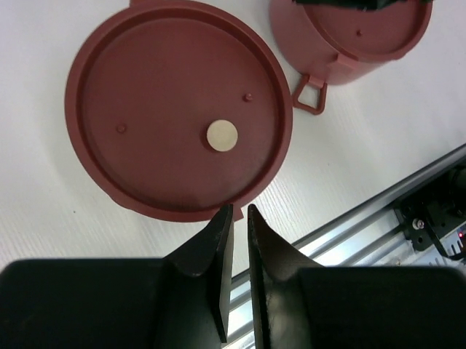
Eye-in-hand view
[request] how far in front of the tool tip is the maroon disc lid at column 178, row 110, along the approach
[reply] Approximately 7.2 cm.
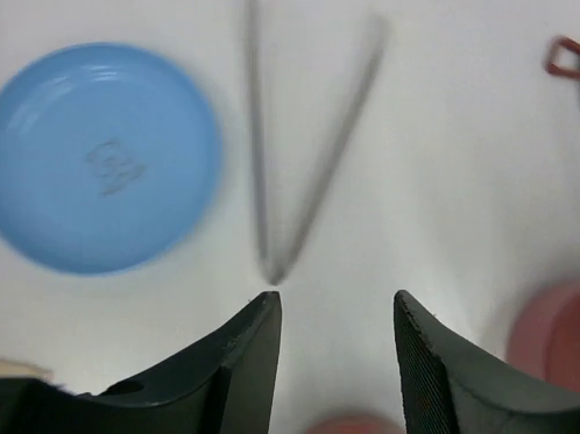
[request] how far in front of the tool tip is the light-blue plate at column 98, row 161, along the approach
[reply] Approximately 22.4 cm.
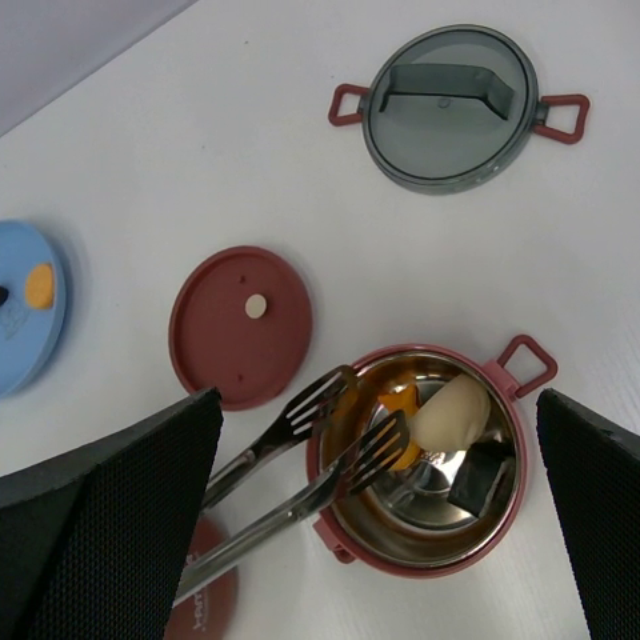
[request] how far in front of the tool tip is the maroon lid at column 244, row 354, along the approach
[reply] Approximately 19.3 cm.
